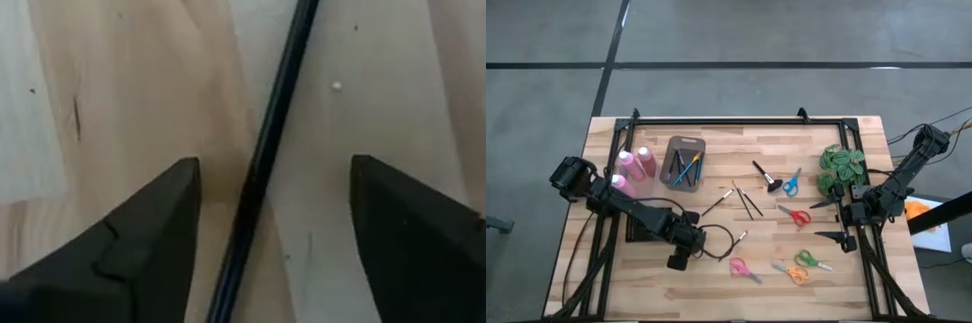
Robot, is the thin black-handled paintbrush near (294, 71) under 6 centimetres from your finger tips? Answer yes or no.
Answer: yes
